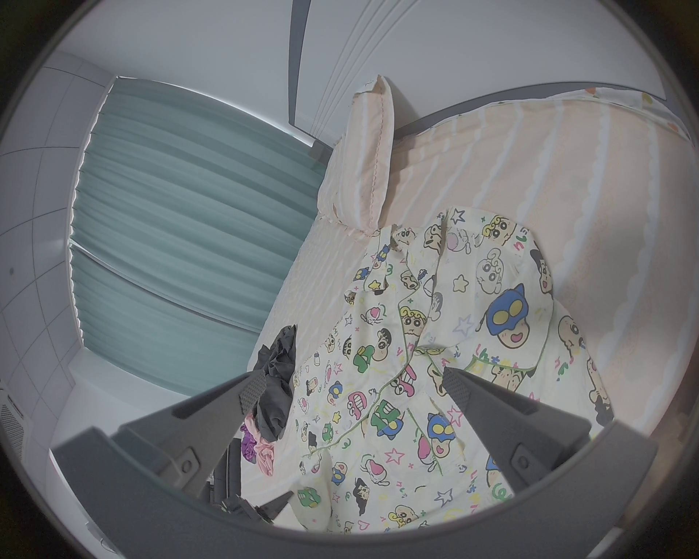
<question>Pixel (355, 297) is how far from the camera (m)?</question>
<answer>I'd estimate 0.366 m.</answer>
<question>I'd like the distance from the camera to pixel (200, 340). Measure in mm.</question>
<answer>Looks like 1621 mm.</answer>
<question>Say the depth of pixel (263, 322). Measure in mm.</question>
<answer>Its depth is about 1770 mm.</answer>
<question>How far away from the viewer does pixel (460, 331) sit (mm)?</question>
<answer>I'd estimate 194 mm.</answer>
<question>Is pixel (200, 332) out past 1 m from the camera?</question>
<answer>Yes.</answer>
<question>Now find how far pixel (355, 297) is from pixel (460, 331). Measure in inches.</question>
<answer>The distance is about 8.2 in.</answer>
